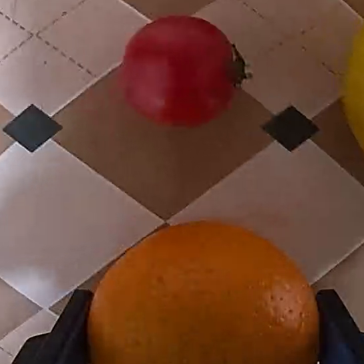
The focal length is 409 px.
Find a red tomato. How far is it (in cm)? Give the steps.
Location: (180, 68)
Opposite edges: (123, 58), (237, 83)
Span in pixels = sqrt((237 - 123)^2 + (83 - 58)^2) = 117 px
True span ≈ 3.1 cm
Distance = focal length * true span / span in pixels = 409 * 3.1 / 117 = 10.8 cm
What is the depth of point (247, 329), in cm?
8.7
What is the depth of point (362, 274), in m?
0.141
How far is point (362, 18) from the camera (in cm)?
12.9
